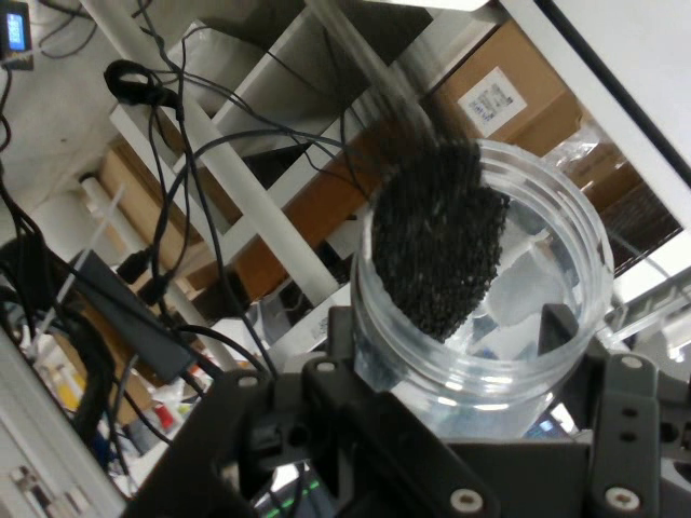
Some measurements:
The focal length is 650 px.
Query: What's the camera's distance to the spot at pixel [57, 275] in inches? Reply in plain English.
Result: Along the camera's viewing axis, the spot at pixel [57, 275] is 18.6 in out.
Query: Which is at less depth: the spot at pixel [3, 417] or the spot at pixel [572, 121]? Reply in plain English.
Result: In the depth comparison of the spot at pixel [3, 417] and the spot at pixel [572, 121], the closer one is the spot at pixel [3, 417].
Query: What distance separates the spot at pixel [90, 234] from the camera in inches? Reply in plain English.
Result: The distance between the lens and the spot at pixel [90, 234] is 64.1 in.
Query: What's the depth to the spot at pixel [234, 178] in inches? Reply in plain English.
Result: The spot at pixel [234, 178] appears at a camera distance of 29.9 in.
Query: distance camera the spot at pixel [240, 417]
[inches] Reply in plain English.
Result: Along the camera's viewing axis, the spot at pixel [240, 417] is 4.9 in out.
